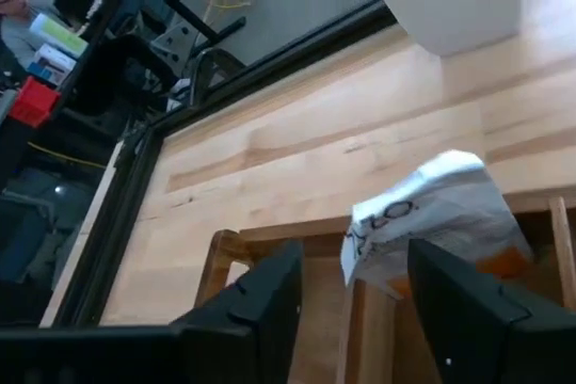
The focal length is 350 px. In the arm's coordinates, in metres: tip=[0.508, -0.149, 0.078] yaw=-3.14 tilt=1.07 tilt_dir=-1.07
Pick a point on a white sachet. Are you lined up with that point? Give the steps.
White sachet: pixel (434, 230)
Going straight down, the gripper lands at: (366, 255)
Error right in the image: about 0.021 m
Error up in the image: about 0.005 m
Image right, in the arm's axes = (cos(yaw), sin(yaw)) = (cos(-3.14), sin(-3.14)) = (-1.000, -0.002)
Image up, in the arm's axes = (-sin(yaw), cos(yaw)) = (0.002, -1.000)
Move = error right * image right + error up * image up = 0.021 * (-1.000, -0.002) + 0.005 * (0.002, -1.000) = (-0.021, -0.005) m
Goal = tip + move = (0.508, -0.149) + (-0.021, -0.005) = (0.487, -0.154) m
Distance to move = sqrt((-0.021)^2 + (-0.005)^2) = 0.022 m
Lined up (within 0.02 m)? 0.022 >= 0.02, so no
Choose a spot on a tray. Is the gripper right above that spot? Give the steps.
Tray: pixel (228, 256)
Going straight down, the gripper lands at: (366, 255)
Error right in the image: about -0.100 m
Error up in the image: about 0.026 m
Image right, in the arm's axes = (cos(yaw), sin(yaw)) = (cos(-3.14), sin(-3.14)) = (-1.000, -0.002)
Image up, in the arm's axes = (-sin(yaw), cos(yaw)) = (0.002, -1.000)
Move = error right * image right + error up * image up = -0.100 * (-1.000, -0.002) + 0.026 * (0.002, -1.000) = (0.100, -0.026) m
Goal = tip + move = (0.508, -0.149) + (0.100, -0.026) = (0.608, -0.175) m
Distance to move = sqrt(0.100^2 + (-0.026)^2) = 0.103 m
Lined up (within 0.02 m)? 0.103 >= 0.02, so no
